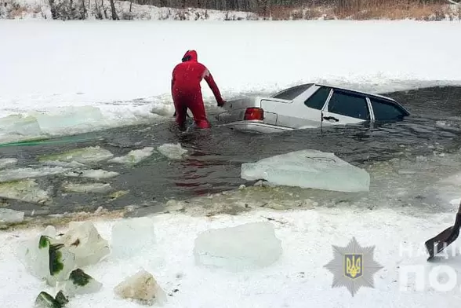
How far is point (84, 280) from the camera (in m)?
3.06
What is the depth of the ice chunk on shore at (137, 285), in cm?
298.8
